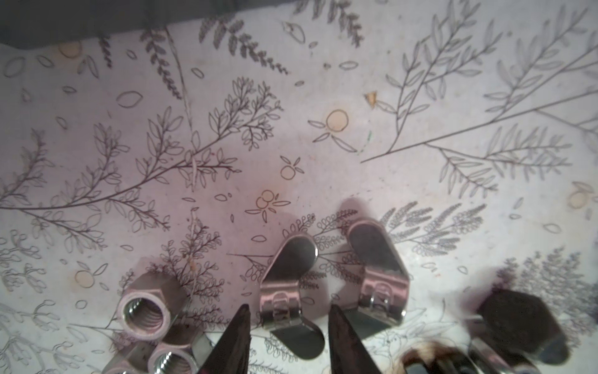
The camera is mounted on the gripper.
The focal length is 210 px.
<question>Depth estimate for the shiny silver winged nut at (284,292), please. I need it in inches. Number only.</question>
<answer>3</answer>
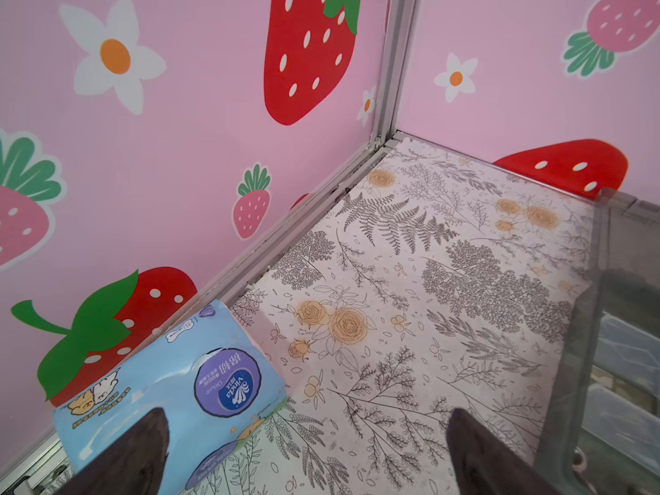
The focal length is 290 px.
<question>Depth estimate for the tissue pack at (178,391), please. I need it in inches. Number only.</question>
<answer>7</answer>
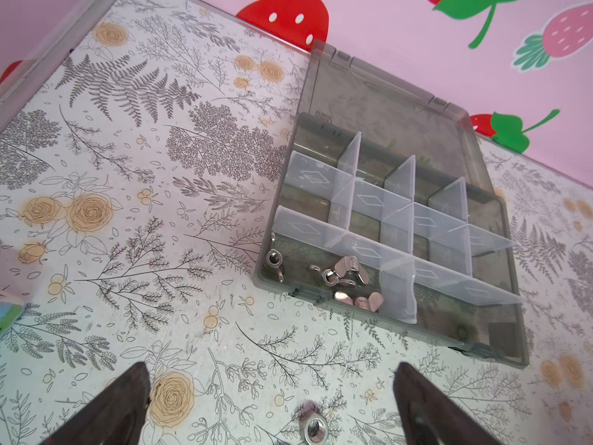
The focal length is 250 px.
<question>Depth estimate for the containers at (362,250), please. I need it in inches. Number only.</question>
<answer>11</answer>
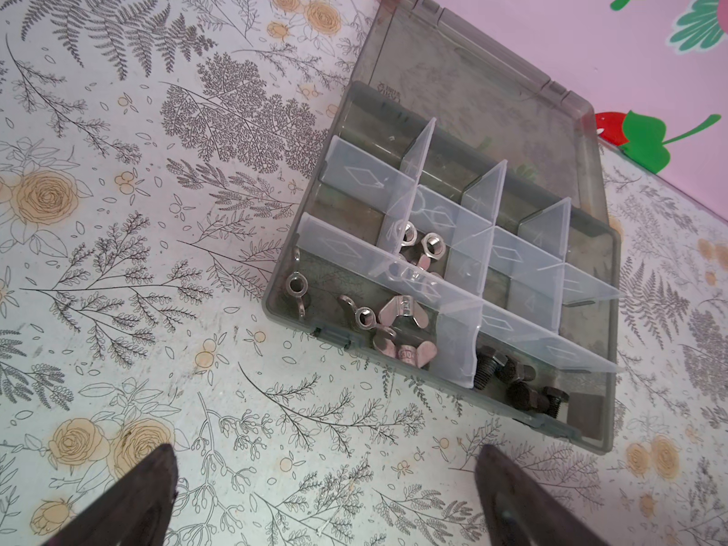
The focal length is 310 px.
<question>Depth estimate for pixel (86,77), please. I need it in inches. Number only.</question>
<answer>9</answer>
